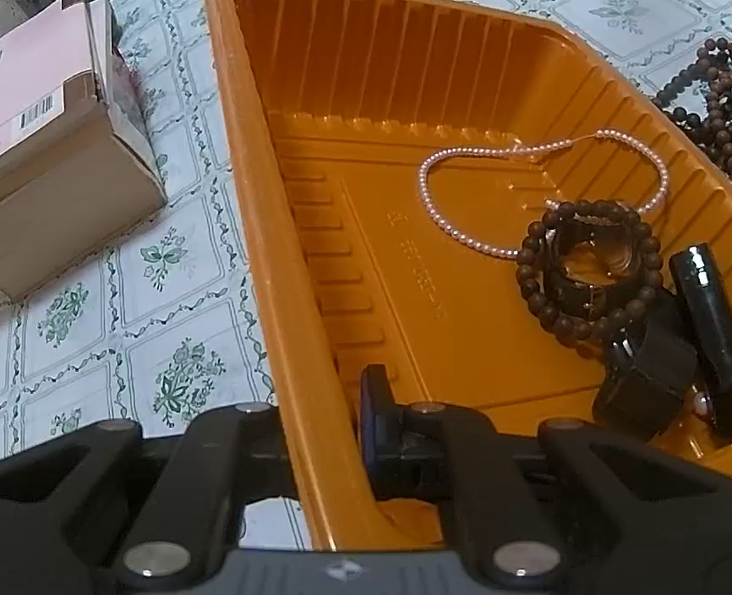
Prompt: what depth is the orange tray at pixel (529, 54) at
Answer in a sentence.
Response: The camera sees the orange tray at pixel (529, 54) at a depth of 0.319 meters.

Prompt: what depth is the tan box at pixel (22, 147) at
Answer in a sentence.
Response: The camera sees the tan box at pixel (22, 147) at a depth of 0.337 meters.

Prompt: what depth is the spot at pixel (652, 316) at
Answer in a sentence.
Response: The camera sees the spot at pixel (652, 316) at a depth of 0.221 meters.

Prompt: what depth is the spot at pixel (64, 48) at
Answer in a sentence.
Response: The camera sees the spot at pixel (64, 48) at a depth of 0.398 meters.

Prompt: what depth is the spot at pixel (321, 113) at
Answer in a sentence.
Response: The camera sees the spot at pixel (321, 113) at a depth of 0.301 meters.

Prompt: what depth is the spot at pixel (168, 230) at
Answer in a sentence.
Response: The camera sees the spot at pixel (168, 230) at a depth of 0.403 meters.

